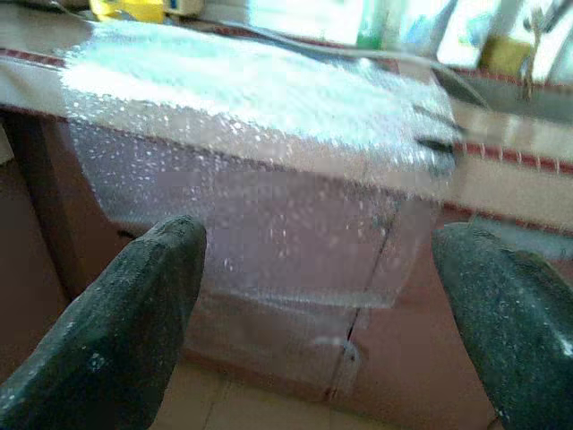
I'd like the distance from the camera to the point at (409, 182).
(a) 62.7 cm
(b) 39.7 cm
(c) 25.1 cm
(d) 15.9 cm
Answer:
b
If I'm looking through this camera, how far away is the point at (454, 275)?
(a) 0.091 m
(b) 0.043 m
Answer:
a
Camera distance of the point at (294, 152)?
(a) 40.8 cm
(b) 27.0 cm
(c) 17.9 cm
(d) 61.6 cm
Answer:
a
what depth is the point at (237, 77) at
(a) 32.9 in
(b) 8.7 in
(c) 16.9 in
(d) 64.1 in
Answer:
c
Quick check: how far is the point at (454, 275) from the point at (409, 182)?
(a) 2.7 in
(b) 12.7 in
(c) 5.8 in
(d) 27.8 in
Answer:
b
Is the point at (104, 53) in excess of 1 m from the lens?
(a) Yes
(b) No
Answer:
b
